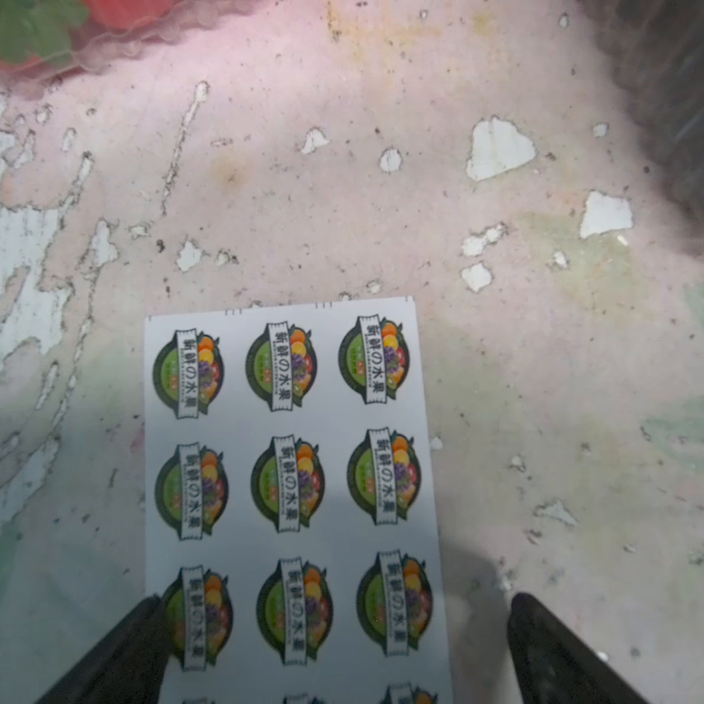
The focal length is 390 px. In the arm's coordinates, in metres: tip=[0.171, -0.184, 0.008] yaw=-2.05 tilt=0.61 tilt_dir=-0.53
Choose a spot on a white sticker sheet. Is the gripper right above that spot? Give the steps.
White sticker sheet: at (296, 575)
Spot straight below the gripper: (336, 598)
Error right in the image ≈ -0.009 m
Error up in the image ≈ 0.005 m
Image right, in the arm's axes = (cos(yaw), sin(yaw)) = (cos(-2.05), sin(-2.05)) = (-0.461, -0.887)
Image up, in the arm's axes = (-sin(yaw), cos(yaw)) = (0.887, -0.461)
Move = error right · image right + error up · image up = -0.009 · (-0.461, -0.887) + 0.005 · (0.887, -0.461) = (0.009, 0.006) m
New position = tip + move = (0.171, -0.184) + (0.009, 0.006) = (0.180, -0.178) m
Length of the move = √(0.009² + 0.006²) = 0.011 m
Lined up (within 0.02 m)? 0.011 < 0.02, so yes
